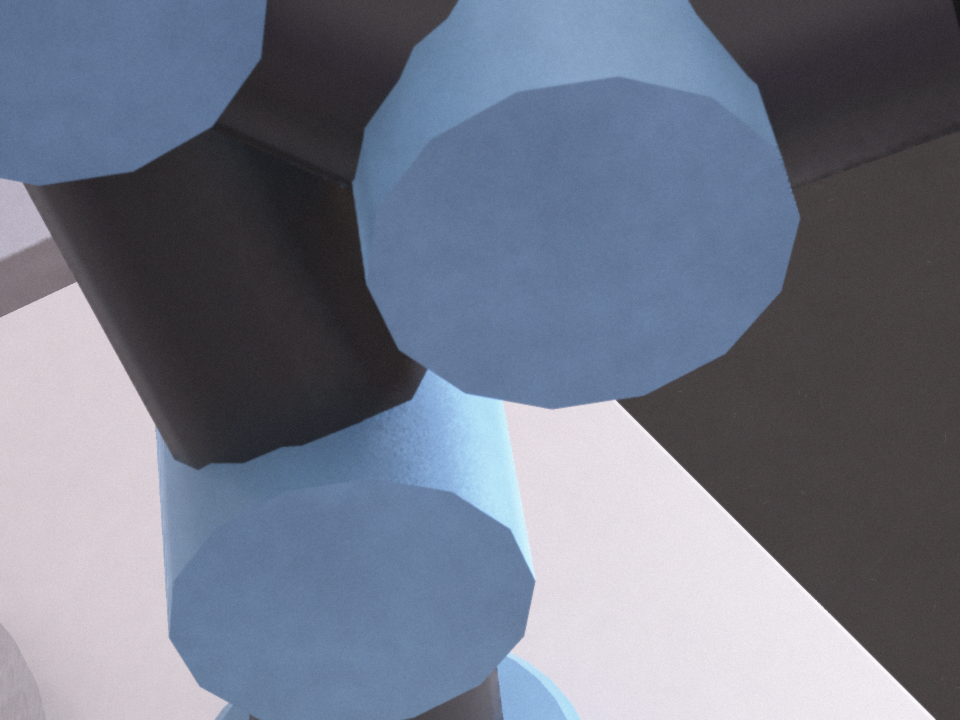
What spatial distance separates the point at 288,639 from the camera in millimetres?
622

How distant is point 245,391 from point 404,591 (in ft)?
0.188

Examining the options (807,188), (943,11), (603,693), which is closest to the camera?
(943,11)

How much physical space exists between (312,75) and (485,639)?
0.155m

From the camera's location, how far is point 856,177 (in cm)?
222.7

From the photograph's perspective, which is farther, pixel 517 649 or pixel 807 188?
pixel 807 188

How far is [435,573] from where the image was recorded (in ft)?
2.013

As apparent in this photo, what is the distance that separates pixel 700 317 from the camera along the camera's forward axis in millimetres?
536

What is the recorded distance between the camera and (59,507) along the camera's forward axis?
842 mm

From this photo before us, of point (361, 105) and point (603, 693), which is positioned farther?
point (603, 693)

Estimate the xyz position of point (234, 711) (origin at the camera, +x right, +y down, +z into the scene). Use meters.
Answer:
(-0.060, 0.085, 0.738)

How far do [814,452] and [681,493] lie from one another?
1.216 m

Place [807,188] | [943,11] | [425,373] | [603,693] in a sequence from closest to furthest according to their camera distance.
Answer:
[943,11], [425,373], [603,693], [807,188]

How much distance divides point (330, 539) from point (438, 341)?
0.275ft

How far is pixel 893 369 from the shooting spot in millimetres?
2080

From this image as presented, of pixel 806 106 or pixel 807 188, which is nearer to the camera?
pixel 806 106

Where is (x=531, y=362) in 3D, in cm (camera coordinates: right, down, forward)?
(0.9, 0.0, 53.8)

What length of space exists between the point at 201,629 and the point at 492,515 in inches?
2.54

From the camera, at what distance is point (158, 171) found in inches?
21.62

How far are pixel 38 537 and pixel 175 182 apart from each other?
0.301 meters

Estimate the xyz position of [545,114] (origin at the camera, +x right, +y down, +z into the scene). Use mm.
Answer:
(11, -40, 500)

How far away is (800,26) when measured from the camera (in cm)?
52.2

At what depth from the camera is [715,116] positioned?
1.657 ft
